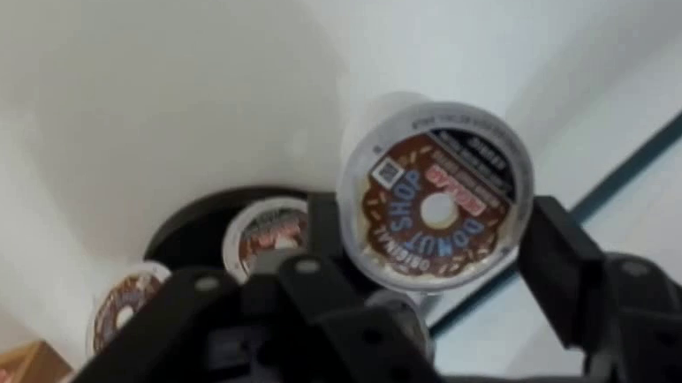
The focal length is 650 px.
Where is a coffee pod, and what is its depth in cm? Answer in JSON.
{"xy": [435, 193], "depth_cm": 15.7}
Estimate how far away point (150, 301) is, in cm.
11.3
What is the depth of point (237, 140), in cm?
31.1
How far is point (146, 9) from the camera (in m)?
0.278
